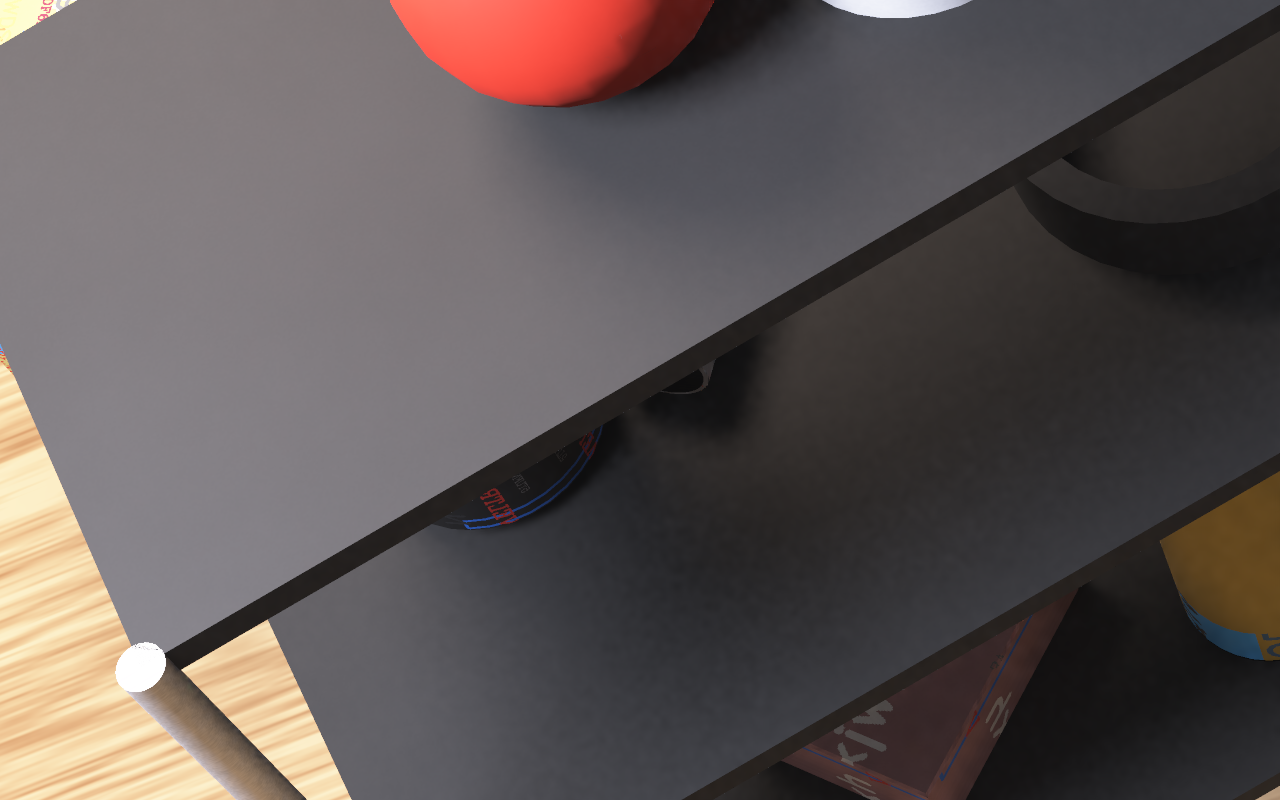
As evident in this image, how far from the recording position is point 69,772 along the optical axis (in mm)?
1058

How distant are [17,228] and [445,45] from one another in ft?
0.38

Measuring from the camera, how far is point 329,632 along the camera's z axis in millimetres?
853

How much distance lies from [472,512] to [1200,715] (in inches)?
9.14

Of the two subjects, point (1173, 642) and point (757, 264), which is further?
point (1173, 642)

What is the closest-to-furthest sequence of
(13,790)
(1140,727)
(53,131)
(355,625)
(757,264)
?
(757,264), (53,131), (355,625), (1140,727), (13,790)

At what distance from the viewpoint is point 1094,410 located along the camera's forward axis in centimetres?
82.1

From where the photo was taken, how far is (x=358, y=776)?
0.83 m

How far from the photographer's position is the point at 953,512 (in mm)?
818

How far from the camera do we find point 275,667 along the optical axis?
1.05m

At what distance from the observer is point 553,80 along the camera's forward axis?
671 millimetres

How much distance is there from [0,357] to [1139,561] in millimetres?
333

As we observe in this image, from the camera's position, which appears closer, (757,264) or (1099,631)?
(757,264)

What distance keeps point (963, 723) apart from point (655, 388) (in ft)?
0.96

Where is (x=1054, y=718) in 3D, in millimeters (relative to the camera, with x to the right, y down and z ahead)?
(116, 89, 962)

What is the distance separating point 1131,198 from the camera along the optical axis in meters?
0.82

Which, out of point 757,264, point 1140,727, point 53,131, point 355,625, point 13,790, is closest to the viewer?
point 757,264

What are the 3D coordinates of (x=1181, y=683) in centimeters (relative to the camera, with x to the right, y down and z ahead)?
(15.0, 7.9, 95.6)

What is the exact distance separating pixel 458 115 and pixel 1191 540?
0.27 m

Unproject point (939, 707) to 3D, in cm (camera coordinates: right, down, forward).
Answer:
(8.2, 8.4, 94.4)

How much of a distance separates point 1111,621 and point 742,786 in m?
0.12

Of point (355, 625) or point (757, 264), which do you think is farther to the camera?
point (355, 625)

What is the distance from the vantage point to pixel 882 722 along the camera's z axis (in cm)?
94.7
